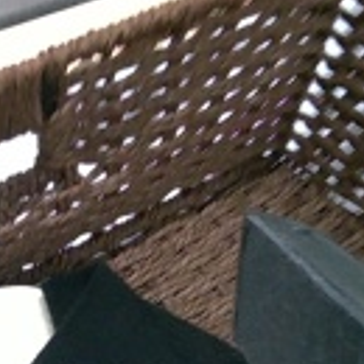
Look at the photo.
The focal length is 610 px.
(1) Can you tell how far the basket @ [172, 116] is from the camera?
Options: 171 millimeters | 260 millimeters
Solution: 260 millimeters
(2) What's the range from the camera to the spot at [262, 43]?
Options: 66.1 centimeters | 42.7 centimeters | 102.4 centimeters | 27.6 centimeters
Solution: 27.6 centimeters
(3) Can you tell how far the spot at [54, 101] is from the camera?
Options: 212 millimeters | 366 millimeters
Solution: 212 millimeters
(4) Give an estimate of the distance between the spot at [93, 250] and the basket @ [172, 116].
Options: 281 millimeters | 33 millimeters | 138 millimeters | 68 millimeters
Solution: 68 millimeters
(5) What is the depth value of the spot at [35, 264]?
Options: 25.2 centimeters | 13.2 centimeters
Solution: 25.2 centimeters
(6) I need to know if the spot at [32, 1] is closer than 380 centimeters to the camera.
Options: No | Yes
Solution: Yes
